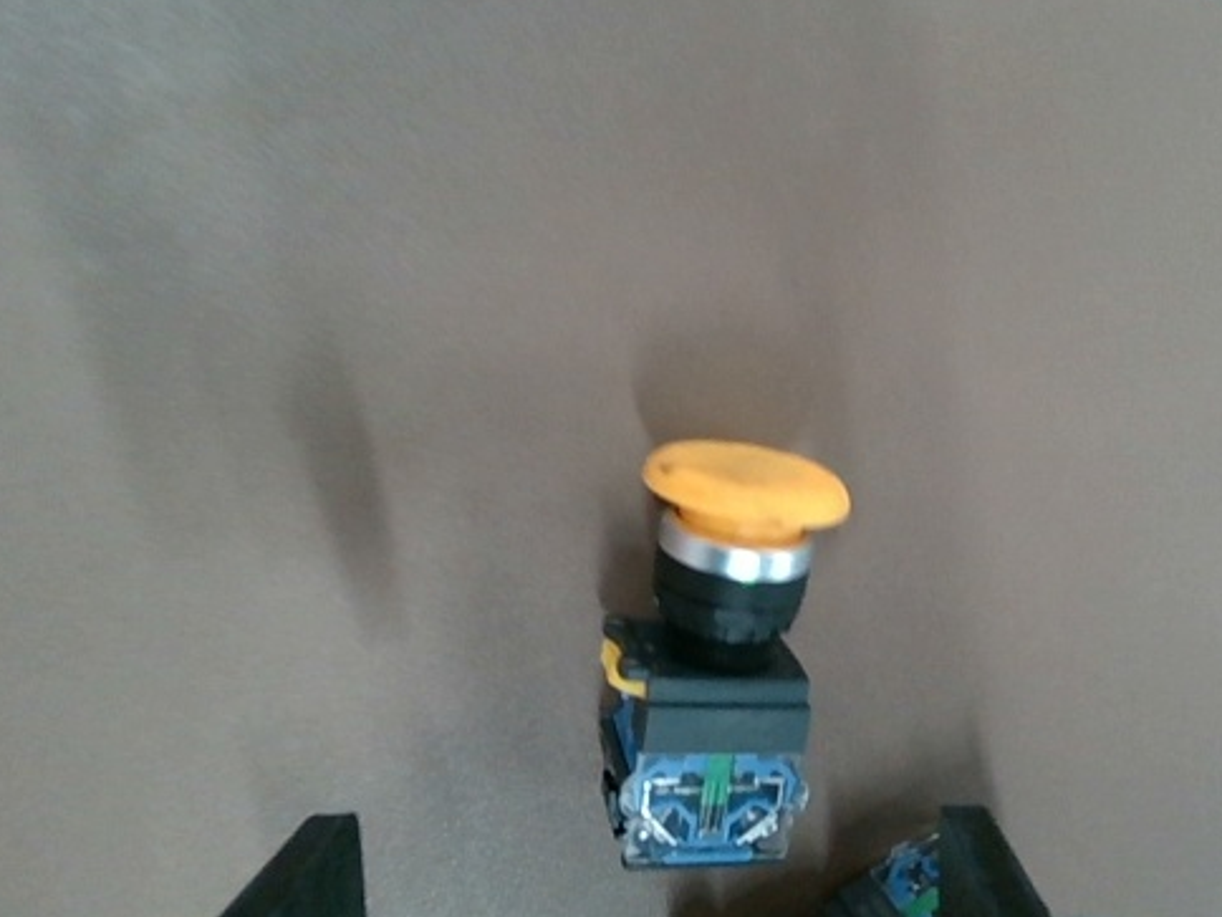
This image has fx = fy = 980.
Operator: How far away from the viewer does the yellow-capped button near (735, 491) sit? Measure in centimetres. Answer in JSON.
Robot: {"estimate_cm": 17.4}
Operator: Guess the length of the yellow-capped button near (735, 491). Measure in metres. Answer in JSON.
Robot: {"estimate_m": 0.037}
